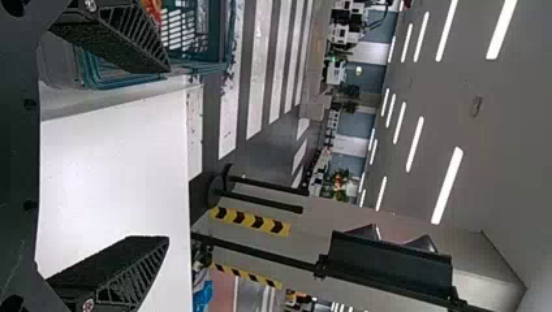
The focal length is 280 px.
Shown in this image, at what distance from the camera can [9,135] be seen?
122mm

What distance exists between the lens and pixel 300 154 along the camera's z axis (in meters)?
8.23

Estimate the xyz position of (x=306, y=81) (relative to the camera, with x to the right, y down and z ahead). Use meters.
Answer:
(0.717, -1.732, 6.645)

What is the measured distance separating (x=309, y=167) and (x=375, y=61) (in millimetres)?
7146

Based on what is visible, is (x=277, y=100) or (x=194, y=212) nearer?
(x=194, y=212)

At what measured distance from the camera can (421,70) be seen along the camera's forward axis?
6.89m

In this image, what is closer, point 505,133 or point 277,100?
point 505,133

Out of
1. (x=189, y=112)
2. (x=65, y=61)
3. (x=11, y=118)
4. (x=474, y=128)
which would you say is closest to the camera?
(x=11, y=118)

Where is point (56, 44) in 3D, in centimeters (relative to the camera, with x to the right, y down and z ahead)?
(-17.7, -8.9, 22.5)

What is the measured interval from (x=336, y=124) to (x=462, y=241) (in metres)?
13.00

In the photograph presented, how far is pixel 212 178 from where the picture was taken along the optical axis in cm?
271.0

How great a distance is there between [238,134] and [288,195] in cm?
92.6

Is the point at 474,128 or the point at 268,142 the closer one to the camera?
the point at 474,128

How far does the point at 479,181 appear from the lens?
3130 mm

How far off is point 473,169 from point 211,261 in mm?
3179

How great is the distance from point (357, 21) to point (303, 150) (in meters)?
4.42

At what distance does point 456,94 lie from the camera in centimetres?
431.7

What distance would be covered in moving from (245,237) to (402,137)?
6.15m

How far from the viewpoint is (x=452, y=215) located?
364.3cm

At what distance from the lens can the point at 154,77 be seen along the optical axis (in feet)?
1.06

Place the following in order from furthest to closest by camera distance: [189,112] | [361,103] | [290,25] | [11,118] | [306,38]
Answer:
1. [361,103]
2. [306,38]
3. [290,25]
4. [189,112]
5. [11,118]

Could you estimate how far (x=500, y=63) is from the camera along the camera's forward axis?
3.18 metres

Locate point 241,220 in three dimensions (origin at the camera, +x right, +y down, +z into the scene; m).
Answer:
(-0.331, 0.632, 2.710)
